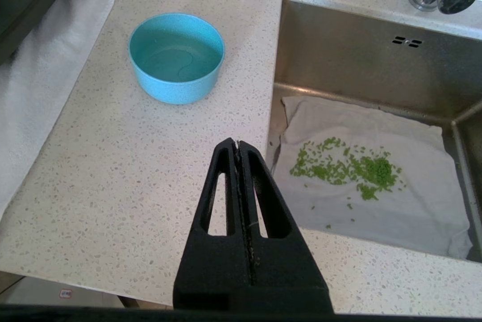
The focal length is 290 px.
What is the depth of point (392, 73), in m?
0.598
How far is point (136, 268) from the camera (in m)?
0.284
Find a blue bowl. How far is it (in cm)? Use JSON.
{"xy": [175, 43], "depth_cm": 38.4}
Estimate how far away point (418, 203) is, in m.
0.590
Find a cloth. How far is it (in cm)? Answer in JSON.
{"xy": [415, 219], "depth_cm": 57.7}
